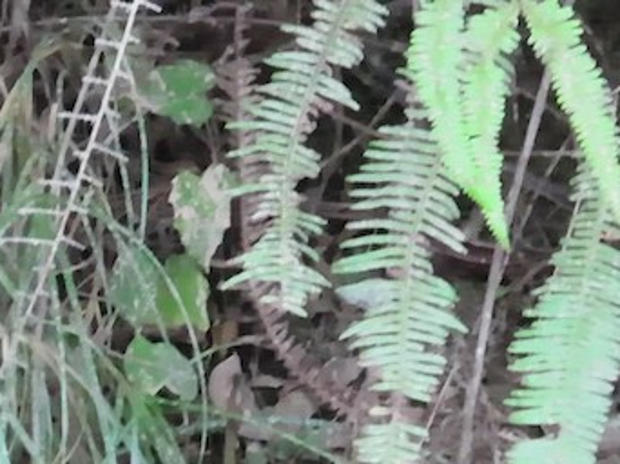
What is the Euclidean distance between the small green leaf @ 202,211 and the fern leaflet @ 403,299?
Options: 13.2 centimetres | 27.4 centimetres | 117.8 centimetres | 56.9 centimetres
13.2 centimetres
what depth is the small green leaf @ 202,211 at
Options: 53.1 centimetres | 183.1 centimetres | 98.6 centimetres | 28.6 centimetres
98.6 centimetres
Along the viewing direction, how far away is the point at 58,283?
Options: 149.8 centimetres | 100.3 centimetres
100.3 centimetres
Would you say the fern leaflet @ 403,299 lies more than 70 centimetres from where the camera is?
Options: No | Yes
Yes
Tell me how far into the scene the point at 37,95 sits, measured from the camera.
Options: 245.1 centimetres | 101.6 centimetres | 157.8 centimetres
101.6 centimetres
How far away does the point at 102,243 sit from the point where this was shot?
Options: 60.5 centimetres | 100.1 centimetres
100.1 centimetres
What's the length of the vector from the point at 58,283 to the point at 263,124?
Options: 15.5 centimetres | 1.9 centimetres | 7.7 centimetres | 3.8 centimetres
15.5 centimetres
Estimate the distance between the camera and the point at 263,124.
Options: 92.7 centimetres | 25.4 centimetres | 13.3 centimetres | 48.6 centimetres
92.7 centimetres
